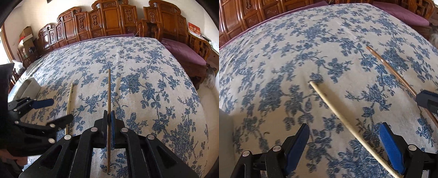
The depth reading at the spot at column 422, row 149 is 9.7 cm.
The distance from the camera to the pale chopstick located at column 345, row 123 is 13.4 cm.
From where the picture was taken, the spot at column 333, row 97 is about 16.0 cm away.
